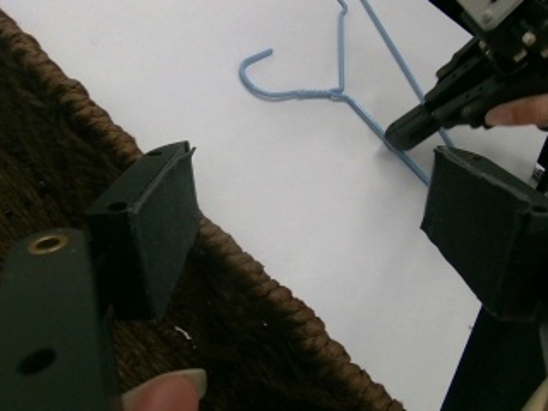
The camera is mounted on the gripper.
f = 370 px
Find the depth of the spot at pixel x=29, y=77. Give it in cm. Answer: The spot at pixel x=29, y=77 sits about 12.1 centimetres away.
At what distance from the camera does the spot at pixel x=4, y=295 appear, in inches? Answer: Looks like 2.5 inches.
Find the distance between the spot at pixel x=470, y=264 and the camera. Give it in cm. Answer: It's about 9.1 centimetres away.
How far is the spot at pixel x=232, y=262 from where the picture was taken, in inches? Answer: The spot at pixel x=232, y=262 sits about 4.1 inches away.
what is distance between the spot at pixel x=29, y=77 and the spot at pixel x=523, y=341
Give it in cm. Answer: I'd say 34.3 centimetres.
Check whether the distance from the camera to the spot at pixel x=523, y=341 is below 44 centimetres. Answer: Yep.
